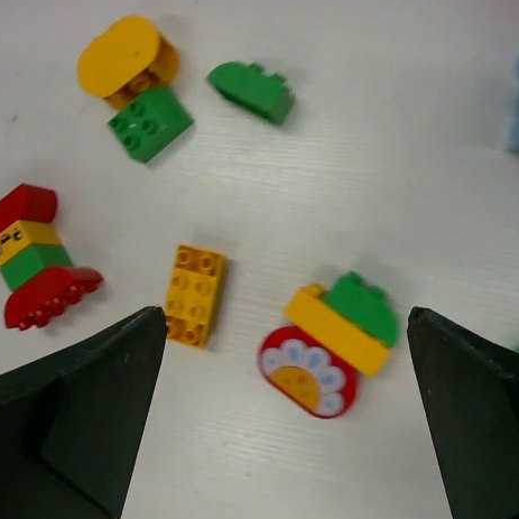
[request] If the camera pans left, will the green lego at pixel (155,118) drift toward the middle of the frame?
[reply] Yes.
[request] Suppose the image is a map with north at the top. Is the yellow-orange lego at pixel (196,277) north of the green lego at pixel (155,118)?
[reply] No.
